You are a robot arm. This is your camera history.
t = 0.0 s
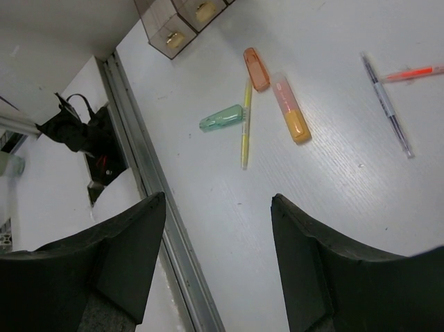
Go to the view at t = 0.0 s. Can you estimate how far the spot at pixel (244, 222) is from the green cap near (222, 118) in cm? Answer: About 17.3 cm
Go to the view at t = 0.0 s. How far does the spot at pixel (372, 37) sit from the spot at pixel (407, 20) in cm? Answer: About 4.1 cm
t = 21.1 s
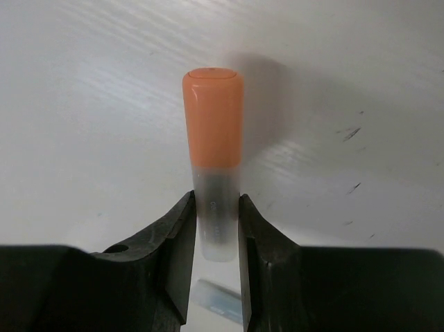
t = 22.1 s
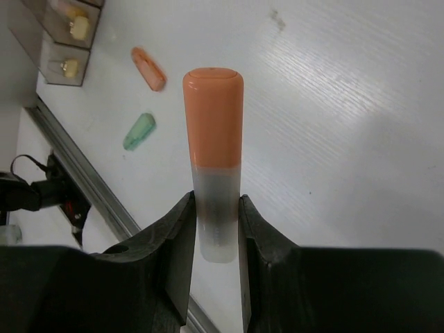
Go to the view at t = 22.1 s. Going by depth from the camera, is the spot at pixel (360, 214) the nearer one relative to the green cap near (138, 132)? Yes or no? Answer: Yes
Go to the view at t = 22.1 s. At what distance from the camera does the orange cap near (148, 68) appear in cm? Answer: About 40.2 cm
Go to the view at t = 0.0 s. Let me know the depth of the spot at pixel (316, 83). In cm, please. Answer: About 38.8 cm
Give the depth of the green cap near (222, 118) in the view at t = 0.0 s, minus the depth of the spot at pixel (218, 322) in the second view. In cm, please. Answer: 17.5 cm
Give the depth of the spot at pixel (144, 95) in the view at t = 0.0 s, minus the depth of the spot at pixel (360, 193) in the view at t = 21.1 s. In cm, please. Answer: 44.1 cm
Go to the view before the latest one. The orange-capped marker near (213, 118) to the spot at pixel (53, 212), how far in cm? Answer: About 18.3 cm
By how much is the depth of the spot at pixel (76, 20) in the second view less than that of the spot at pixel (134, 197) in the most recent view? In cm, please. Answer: 35.4 cm
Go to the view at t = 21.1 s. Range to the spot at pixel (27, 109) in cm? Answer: About 16.2 cm
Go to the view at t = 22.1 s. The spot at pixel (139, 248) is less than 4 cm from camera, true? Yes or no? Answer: No
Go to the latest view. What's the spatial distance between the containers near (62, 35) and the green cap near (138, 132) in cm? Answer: About 22.0 cm
